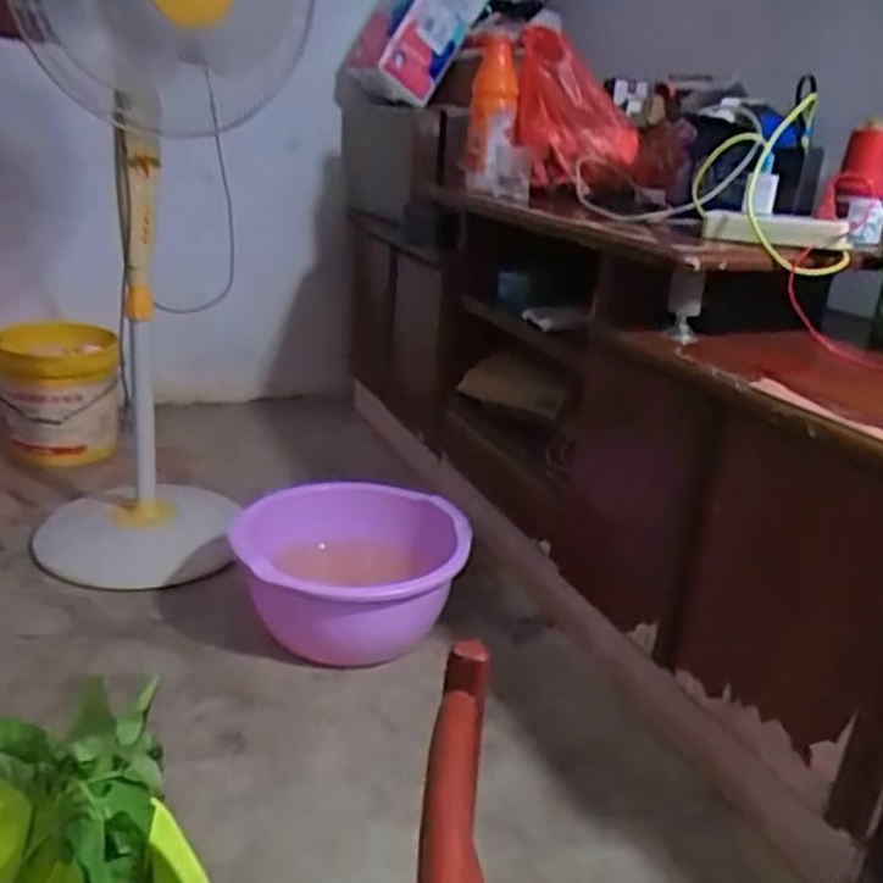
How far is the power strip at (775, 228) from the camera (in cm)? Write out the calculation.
Endpoints: (701, 225), (846, 235)
True span ≈ 19.4 cm
Apparent span = √((846 − 701)² + (235 − 225)²) = 145 px
Focal length ≈ 820 px
Distance from the camera = focal length × true span / apparent span = 820 × 19.4 / 145 = 109.7 cm
